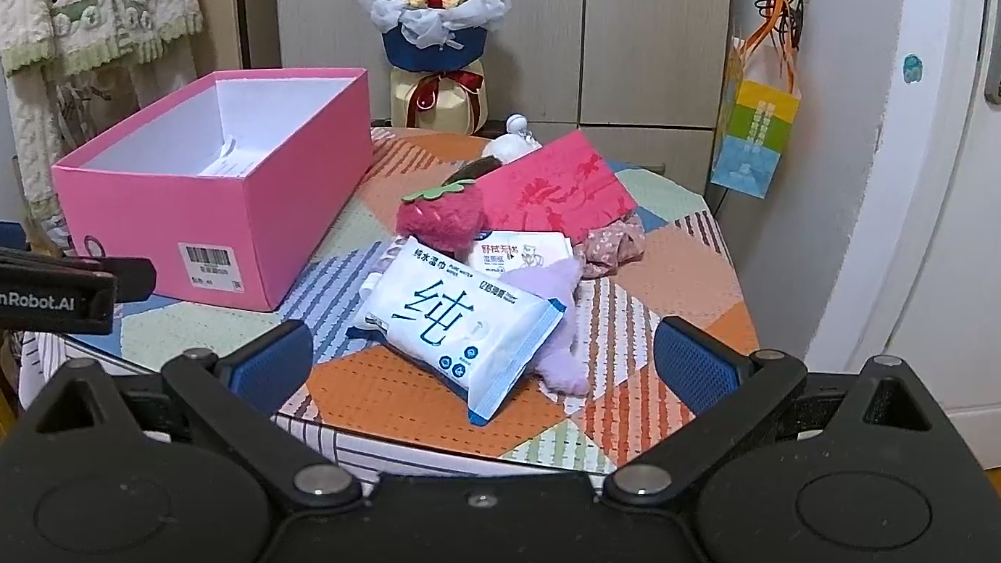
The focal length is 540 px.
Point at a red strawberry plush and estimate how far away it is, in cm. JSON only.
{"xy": [440, 212], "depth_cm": 37.4}
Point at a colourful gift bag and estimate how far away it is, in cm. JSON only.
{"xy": [760, 126], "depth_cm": 76.8}
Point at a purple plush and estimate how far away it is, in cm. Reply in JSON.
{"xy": [559, 365], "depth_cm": 30.7}
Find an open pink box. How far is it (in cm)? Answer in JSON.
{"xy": [218, 206], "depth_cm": 32.6}
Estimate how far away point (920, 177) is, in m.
0.548
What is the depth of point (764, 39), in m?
0.839
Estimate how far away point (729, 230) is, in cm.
116.7
